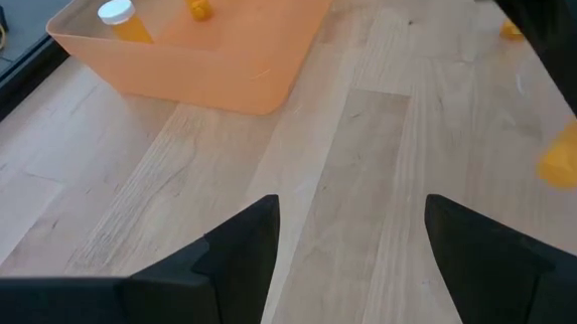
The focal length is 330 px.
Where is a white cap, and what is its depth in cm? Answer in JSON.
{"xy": [117, 9], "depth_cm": 25.3}
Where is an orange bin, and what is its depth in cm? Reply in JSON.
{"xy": [223, 61], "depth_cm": 20.8}
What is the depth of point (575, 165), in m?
0.150
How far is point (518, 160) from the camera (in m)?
0.213
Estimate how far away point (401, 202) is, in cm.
20.6
